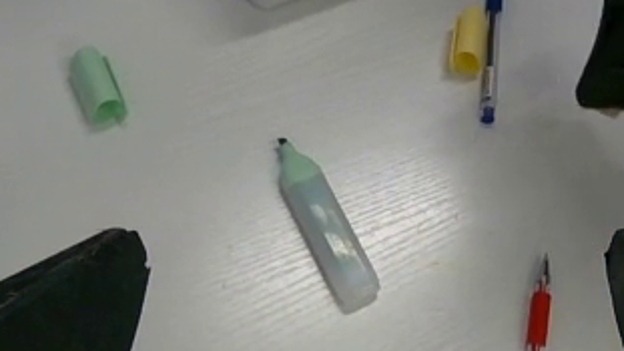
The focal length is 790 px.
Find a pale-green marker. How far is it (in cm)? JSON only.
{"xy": [340, 255], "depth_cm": 42.2}
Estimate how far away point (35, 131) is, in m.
0.430
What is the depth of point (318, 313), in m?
0.414
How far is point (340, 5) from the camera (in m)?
0.504
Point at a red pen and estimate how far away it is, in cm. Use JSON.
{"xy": [540, 307], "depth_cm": 42.9}
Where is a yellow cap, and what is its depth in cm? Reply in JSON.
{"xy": [468, 47], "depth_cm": 48.5}
